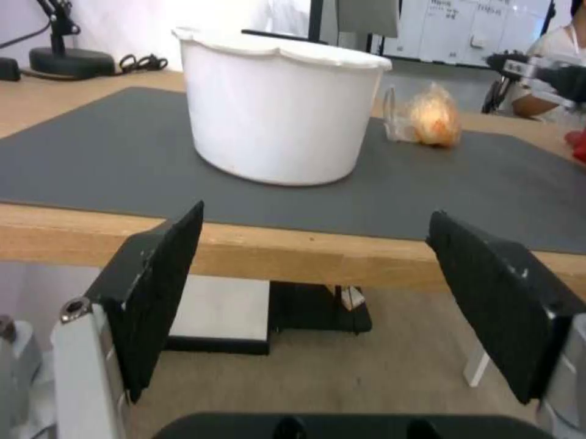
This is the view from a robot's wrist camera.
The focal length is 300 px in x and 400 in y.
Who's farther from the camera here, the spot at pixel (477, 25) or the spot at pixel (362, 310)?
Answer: The spot at pixel (477, 25).
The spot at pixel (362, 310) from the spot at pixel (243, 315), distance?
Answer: 526 mm.
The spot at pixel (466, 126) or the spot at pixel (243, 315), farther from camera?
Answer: The spot at pixel (243, 315).
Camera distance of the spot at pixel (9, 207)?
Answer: 227 mm.
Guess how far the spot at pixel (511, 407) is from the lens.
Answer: 1105 mm.
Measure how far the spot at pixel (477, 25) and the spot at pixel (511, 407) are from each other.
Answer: 2592 mm.
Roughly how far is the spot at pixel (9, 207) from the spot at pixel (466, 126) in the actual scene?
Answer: 757 mm.
